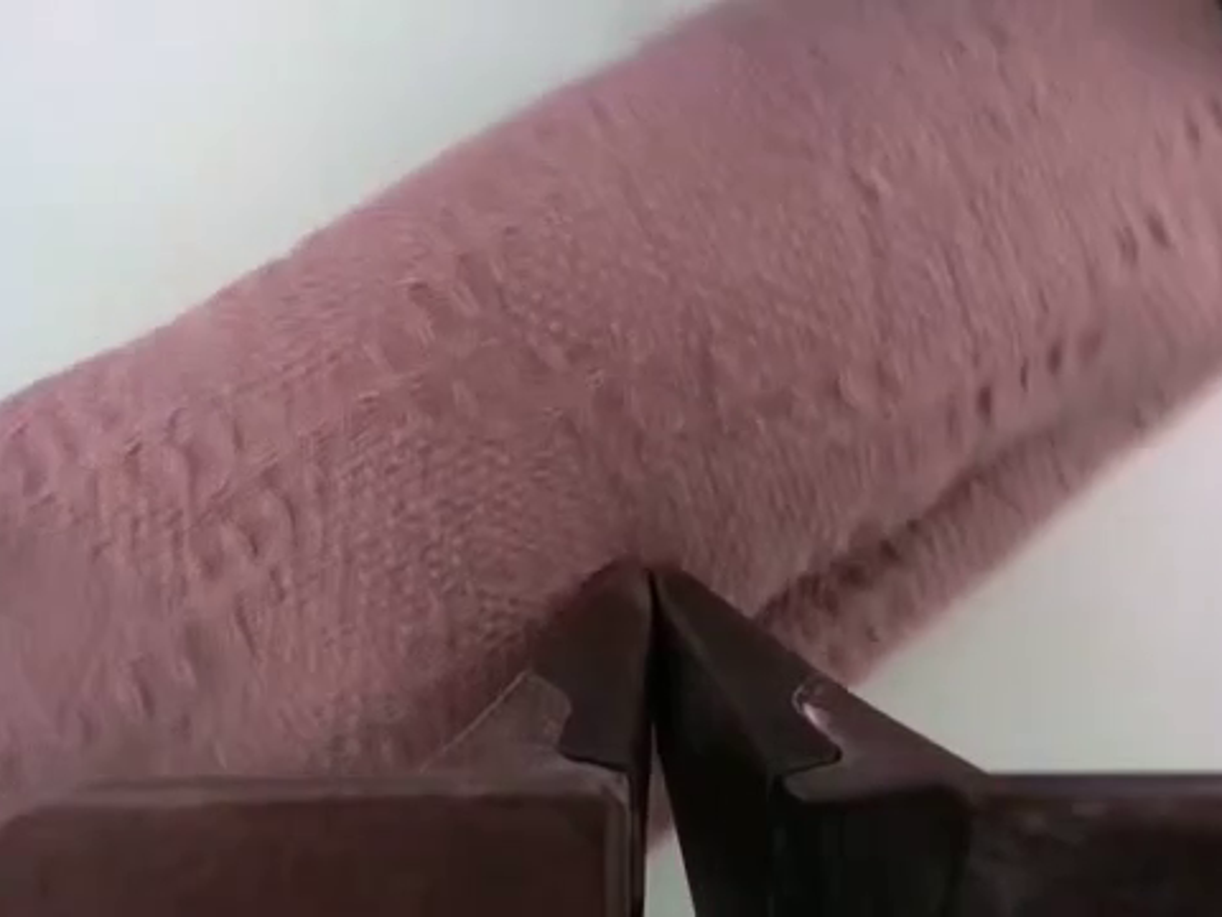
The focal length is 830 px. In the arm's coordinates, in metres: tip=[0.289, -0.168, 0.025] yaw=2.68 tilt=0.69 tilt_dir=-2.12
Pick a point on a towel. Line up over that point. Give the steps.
Towel: pixel (589, 383)
Going straight down, the gripper lands at: (619, 638)
Gap right in the picture ≈ -0.008 m
Gap up in the picture ≈ 0.028 m
Picture right, in the arm's axes = (cos(yaw), sin(yaw)) = (cos(2.68), sin(2.68)) = (-0.895, 0.445)
Picture up, in the arm's axes = (-sin(yaw), cos(yaw)) = (-0.445, -0.895)
Move = gap right × picture right + gap up × picture up = -0.008 × (-0.895, 0.445) + 0.028 × (-0.445, -0.895) = (-0.005, -0.029) m
Goal = tip + move = (0.289, -0.168) + (-0.005, -0.029) = (0.284, -0.197) m
Length of the move = √((-0.005)² + (-0.029)²) = 0.029 m
Lined up before the move (within 0.02 m)? 0.029 ≥ 0.02, so no
